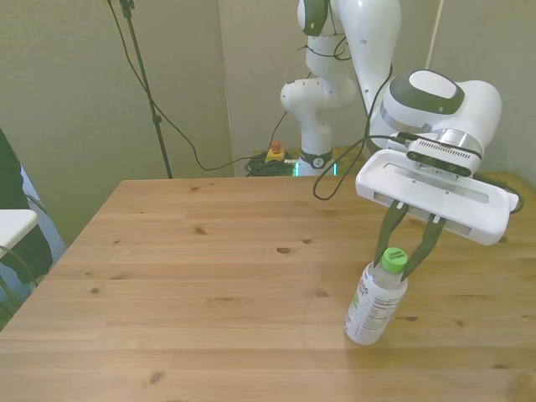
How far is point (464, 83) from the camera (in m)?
0.517
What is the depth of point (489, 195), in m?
0.427
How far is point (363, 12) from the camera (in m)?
0.601
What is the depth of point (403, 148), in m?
0.486
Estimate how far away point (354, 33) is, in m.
0.626
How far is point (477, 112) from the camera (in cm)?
47.6
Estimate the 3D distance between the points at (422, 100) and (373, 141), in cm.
12.5
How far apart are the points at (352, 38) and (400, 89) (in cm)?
21.1
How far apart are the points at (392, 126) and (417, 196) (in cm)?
14.1
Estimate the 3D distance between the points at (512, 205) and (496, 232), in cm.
4.7
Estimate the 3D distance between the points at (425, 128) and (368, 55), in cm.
22.0
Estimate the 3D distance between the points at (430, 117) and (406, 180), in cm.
10.6
